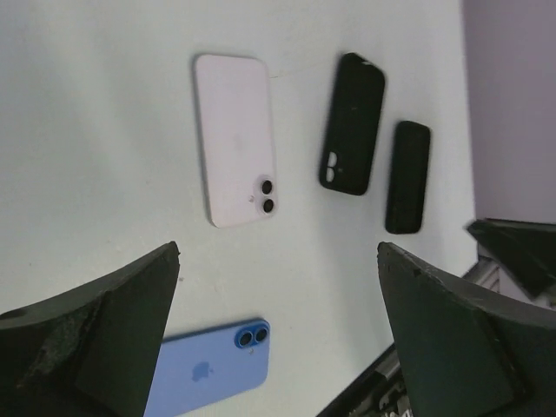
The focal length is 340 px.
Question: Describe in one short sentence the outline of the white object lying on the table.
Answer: It is a rectangle with rounded corners.

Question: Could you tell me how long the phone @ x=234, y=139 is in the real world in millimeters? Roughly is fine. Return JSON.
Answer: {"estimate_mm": 148}

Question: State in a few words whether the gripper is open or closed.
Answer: The gripper is open.

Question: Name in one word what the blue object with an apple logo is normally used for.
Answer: Communication

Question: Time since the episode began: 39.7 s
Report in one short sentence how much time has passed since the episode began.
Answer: 39.7 seconds have passed since the episode began.

